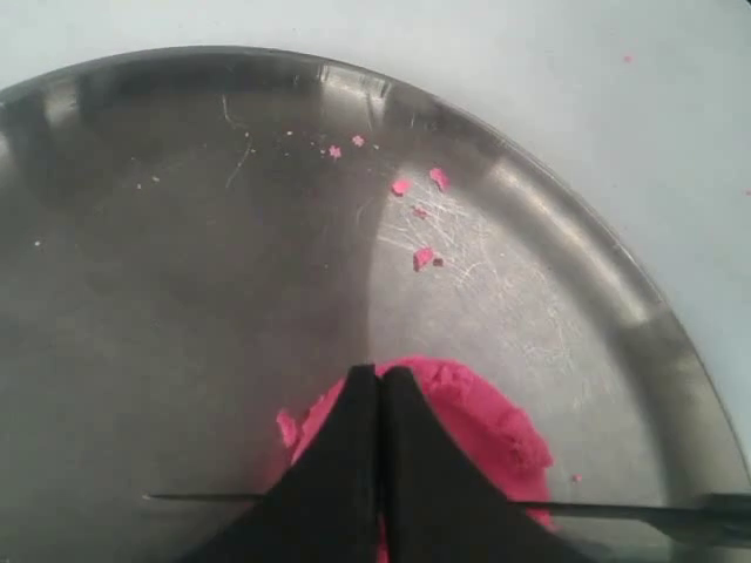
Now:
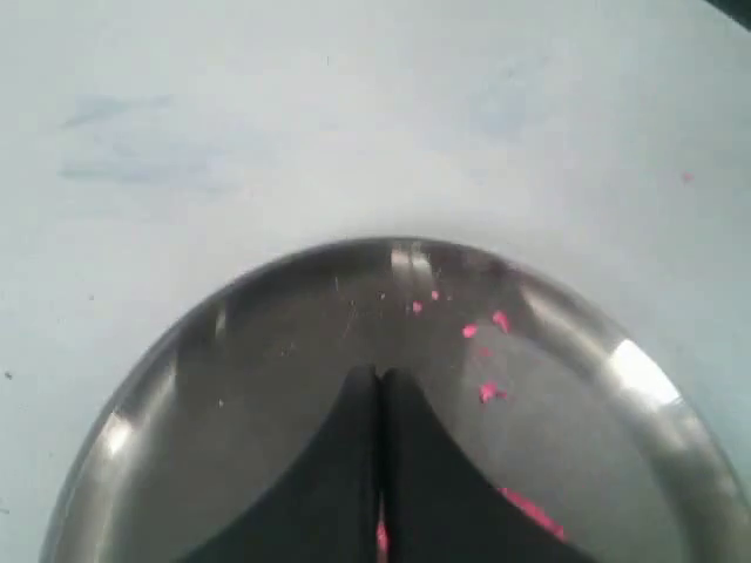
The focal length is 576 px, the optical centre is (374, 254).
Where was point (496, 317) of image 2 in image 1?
[435, 173]
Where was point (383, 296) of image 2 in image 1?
[290, 132]
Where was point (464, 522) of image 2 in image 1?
on the gripper
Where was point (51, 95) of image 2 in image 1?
out of view
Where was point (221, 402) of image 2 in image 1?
[39, 242]
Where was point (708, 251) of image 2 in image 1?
[650, 132]
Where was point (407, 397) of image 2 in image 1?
on the gripper
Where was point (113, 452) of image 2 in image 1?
out of view
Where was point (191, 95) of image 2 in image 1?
out of view
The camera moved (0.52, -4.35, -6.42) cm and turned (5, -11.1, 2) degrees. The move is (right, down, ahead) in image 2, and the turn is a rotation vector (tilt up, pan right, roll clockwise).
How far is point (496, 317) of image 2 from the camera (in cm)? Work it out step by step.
Match in image 1: (435, 173)
Lens distortion: small
Corrected for the turn = (435, 173) rotated by (-5, 11.1, -2) degrees = (549, 218)
Disparity in y = 218 - 317 = -99 px
Pixels from centre = 218 - 254 = -36 px
Depth = (focal length * move down - pixels from centre * move ahead) / disparity = (576 * (-4.35) - (-36) * (-6.42)) / (-99) = (-2505.6 - 231.12) / (-99) = -2736.72 / (-99) = 27.6 cm
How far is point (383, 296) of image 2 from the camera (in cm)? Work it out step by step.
Match in image 1: (290, 132)
Lens distortion: small
Corrected for the turn = (290, 132) rotated by (-5, 11.1, -2) degrees = (399, 186)
Disparity in y = 186 - 296 = -110 px
Pixels from centre = 186 - 254 = -68 px
Depth = (focal length * move down - pixels from centre * move ahead) / disparity = (576 * (-4.35) - (-68) * (-6.42)) / (-110) = (-2505.6 - 436.56) / (-110) = -2942.16 / (-110) = 26.7 cm
